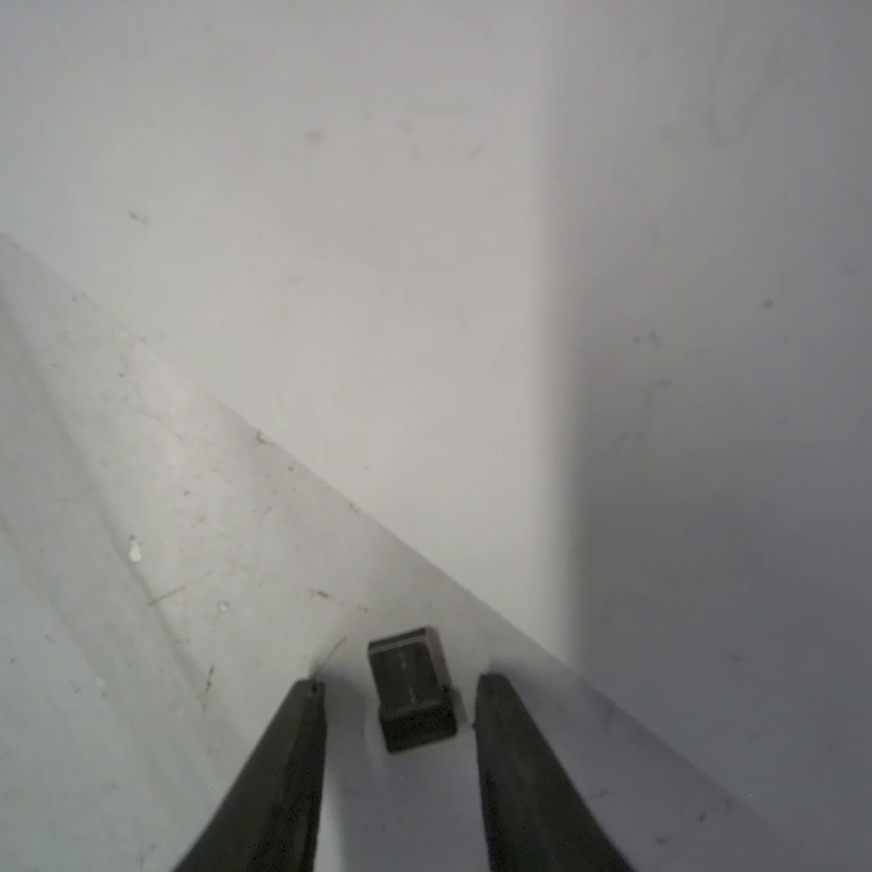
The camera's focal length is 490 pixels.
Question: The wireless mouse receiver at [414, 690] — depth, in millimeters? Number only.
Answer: 95

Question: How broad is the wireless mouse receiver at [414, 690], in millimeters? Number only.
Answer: 15

